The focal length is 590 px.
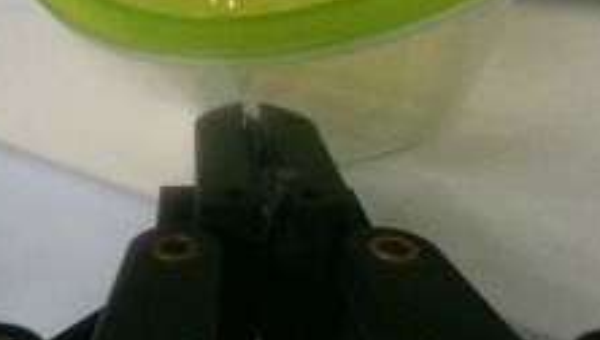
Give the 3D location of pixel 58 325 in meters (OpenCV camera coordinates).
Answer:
(-0.062, 0.040, 0.146)

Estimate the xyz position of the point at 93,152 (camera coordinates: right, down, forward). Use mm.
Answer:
(-57, -5, 155)

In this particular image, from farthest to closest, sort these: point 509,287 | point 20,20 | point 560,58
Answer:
point 20,20 > point 560,58 > point 509,287

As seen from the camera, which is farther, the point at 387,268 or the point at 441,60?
the point at 441,60

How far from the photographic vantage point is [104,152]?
6.10 inches

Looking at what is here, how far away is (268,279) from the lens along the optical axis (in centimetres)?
8.2

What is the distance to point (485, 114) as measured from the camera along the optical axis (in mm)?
141

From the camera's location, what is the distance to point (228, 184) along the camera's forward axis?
0.082m

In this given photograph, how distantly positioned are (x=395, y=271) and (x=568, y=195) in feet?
0.232

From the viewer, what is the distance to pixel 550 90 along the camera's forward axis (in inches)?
5.55

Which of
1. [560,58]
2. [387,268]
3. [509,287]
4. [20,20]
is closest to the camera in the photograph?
[387,268]

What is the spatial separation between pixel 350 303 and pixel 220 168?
0.026m

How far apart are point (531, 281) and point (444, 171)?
2.8cm

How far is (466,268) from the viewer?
4.93 inches

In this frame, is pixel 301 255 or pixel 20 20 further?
pixel 20 20

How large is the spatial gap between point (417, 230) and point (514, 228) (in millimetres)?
18

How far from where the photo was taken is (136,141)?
15.4cm

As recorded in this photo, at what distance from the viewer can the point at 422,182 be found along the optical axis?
135mm

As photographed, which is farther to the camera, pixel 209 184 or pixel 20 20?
pixel 20 20

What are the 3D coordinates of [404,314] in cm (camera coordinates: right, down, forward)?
(1.0, 1.5, 6.5)

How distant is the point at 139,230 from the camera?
0.156m

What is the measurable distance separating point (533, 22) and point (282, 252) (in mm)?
101
